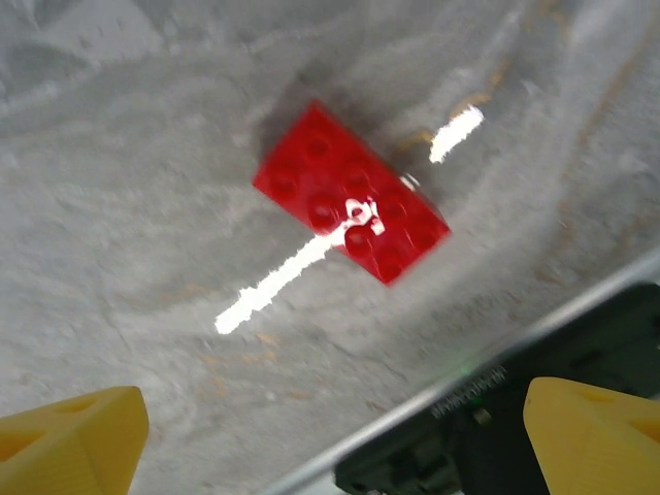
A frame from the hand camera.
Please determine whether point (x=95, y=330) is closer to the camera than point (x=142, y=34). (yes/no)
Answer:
No.
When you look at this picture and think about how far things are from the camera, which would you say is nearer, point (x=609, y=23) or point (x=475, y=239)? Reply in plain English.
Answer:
That's point (x=609, y=23).
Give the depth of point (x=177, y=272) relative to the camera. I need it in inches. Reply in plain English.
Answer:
6.5 inches, roughly.
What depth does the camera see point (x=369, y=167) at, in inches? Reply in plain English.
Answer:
The camera is 4.9 inches from point (x=369, y=167).
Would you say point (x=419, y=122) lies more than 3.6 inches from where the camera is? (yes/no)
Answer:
Yes.
